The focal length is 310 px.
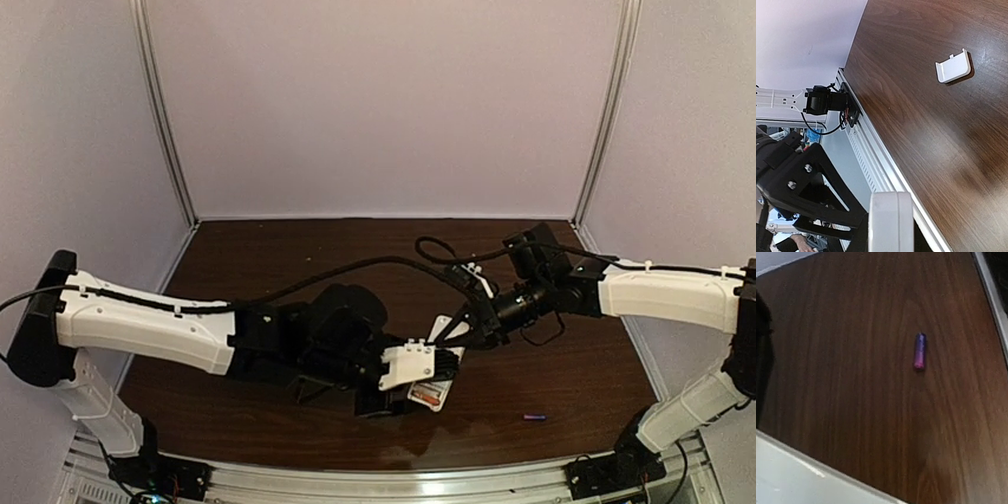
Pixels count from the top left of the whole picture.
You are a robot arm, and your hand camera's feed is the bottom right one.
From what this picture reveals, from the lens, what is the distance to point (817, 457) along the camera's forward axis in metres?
0.296

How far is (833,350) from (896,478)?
0.585 ft

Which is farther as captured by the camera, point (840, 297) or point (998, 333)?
point (840, 297)

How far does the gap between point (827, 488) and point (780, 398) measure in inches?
10.78

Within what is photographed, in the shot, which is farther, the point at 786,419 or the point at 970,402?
the point at 786,419

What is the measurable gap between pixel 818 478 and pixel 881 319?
291mm

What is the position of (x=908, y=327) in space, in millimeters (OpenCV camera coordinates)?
(30, -58, 351)

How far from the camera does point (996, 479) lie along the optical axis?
0.231 metres

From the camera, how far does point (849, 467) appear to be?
279mm

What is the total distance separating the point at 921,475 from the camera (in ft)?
0.834

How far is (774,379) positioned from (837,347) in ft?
0.300

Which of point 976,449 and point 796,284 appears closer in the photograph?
point 976,449

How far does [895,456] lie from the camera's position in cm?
27.2

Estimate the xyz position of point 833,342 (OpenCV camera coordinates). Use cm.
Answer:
(-5.9, -4.4, 37.7)

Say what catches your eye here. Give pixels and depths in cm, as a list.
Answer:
- purple battery (919,351): 31.5 cm

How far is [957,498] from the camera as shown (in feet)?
0.766

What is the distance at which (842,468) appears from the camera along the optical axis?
11.05 inches

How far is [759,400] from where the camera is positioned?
12.6cm
